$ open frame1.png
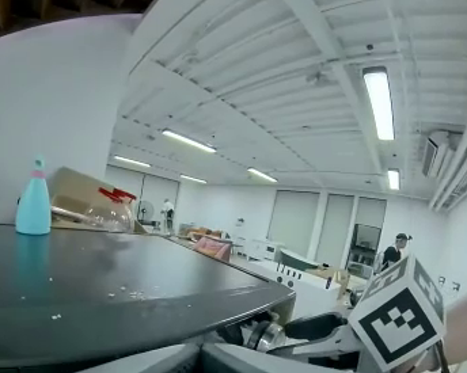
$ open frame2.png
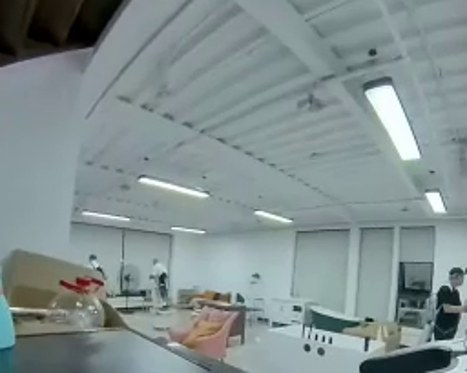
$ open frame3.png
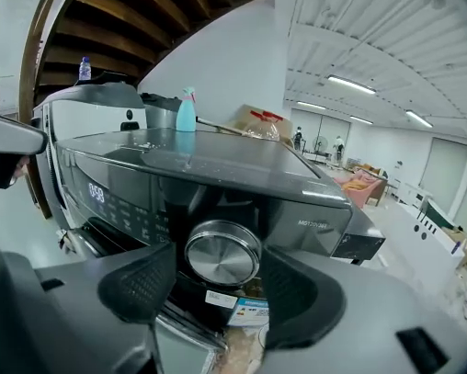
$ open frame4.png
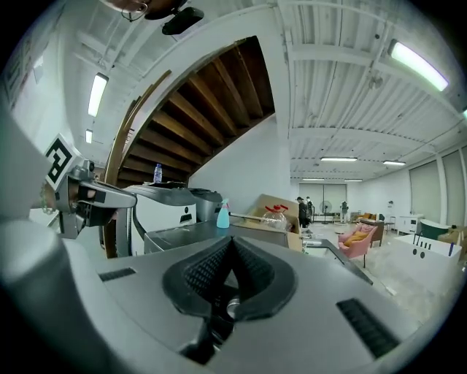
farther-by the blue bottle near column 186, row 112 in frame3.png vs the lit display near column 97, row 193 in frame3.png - 1.2 feet.
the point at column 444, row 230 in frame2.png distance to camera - 13.2 feet.
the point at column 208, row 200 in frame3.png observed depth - 0.3 feet.
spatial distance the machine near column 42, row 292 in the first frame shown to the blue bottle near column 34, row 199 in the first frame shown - 1.1 feet.
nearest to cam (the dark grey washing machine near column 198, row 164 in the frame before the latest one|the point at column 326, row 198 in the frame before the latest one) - The point at column 326, row 198 in the frame before the latest one.
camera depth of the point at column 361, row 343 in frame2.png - 8.9 feet.
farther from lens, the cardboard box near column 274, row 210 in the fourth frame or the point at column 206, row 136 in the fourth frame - The point at column 206, row 136 in the fourth frame.
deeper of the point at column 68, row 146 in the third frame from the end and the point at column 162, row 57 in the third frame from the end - The point at column 162, row 57 in the third frame from the end.
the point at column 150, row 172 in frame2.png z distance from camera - 14.3 feet.
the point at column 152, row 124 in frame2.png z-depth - 9.9 feet.
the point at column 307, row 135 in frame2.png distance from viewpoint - 10.1 feet.
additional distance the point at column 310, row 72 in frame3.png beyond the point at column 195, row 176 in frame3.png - 8.3 feet.
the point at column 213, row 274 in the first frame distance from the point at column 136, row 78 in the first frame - 9.8 feet.
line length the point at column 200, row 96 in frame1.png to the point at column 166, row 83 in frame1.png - 1.6 feet.
